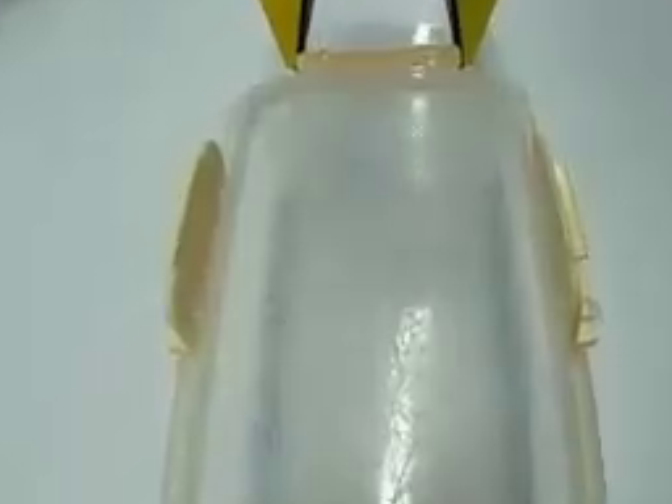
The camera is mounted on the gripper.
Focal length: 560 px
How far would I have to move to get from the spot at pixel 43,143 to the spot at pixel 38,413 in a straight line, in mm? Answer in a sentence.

It comes to 201 millimetres.

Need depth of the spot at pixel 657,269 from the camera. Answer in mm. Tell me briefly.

Around 243 millimetres.

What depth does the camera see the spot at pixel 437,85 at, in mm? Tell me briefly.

Roughly 204 millimetres.

